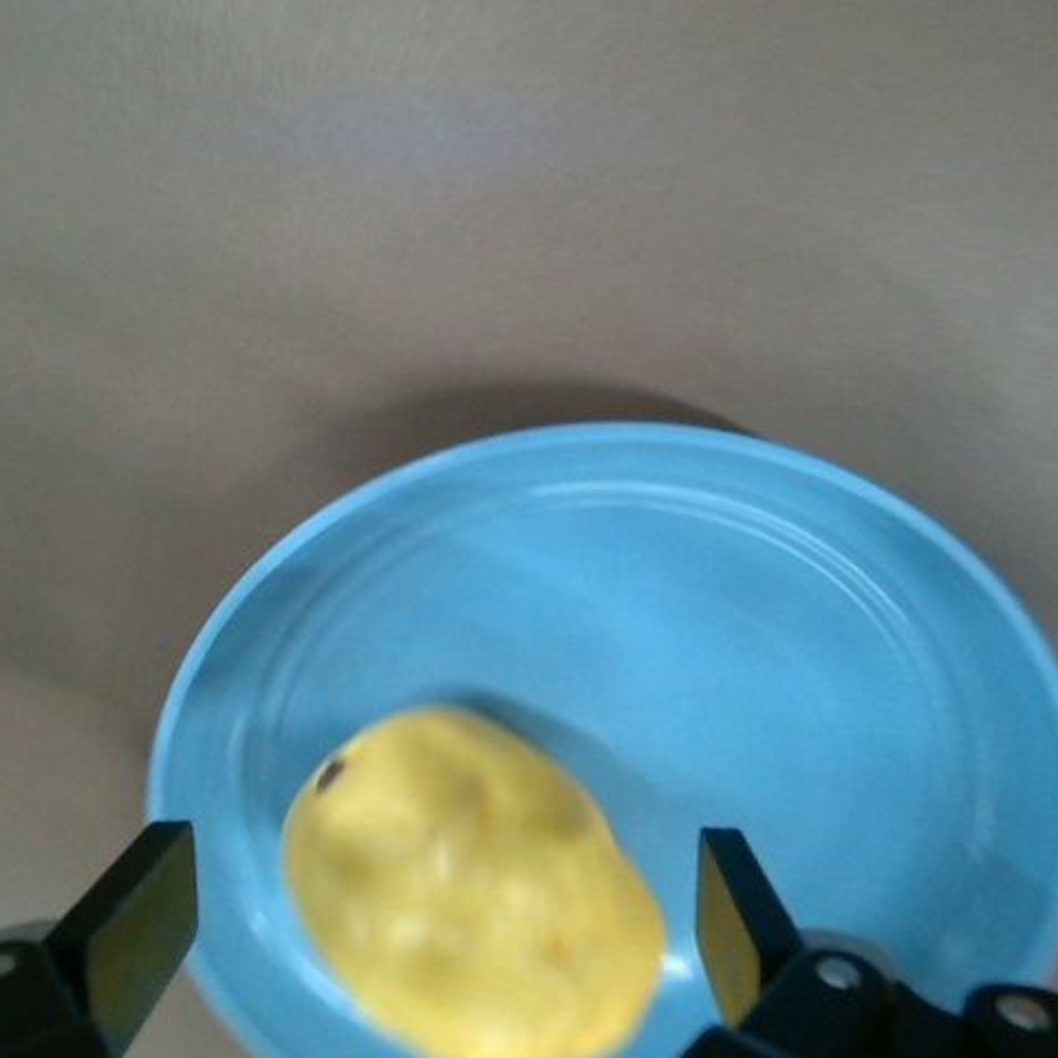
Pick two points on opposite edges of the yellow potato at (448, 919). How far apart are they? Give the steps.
True size ≈ 5.9 cm
Edge pixels: (351, 992), (598, 807)
Size in pixels = √((598 − 351)² + (992 − 807)²) = 309 px
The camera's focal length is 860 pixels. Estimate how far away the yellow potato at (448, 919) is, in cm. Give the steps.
Distance = focal length × true size ÷ size in pixels = 860 × 5.9 ÷ 309 = 16.4 cm
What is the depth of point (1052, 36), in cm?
15.4
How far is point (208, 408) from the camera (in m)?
0.182
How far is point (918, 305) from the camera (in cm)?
16.9
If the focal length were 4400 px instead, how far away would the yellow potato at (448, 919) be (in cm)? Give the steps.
Distance = focal length × true size ÷ size in pixels = 4400 × 5.9 ÷ 309 = 84.0 cm
